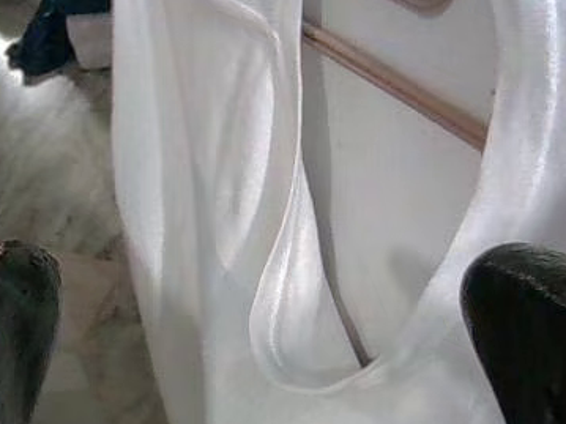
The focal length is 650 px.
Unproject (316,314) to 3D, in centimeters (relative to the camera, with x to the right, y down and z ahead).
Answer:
(1.8, 5.7, 35.8)

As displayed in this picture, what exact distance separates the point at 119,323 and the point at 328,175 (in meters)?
0.776

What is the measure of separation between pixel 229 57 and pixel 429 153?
0.127m

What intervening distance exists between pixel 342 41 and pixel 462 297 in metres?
0.220

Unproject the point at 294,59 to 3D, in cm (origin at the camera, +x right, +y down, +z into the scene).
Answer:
(0.5, -7.4, 31.5)

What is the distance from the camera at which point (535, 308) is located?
84 mm

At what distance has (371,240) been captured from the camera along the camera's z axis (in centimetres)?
32.6

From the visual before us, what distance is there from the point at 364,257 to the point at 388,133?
0.066 meters

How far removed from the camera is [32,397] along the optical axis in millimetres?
87

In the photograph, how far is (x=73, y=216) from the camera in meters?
1.211

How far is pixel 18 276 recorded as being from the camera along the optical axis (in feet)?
0.262

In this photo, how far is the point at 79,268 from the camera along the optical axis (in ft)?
3.640

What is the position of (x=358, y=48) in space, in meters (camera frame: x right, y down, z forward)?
(0.034, -0.074, 0.300)

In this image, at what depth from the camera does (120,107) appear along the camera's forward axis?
0.457 m

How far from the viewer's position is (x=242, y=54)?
34.1 cm

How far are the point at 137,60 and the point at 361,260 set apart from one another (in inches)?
8.37

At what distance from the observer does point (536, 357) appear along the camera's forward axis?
8.5 cm
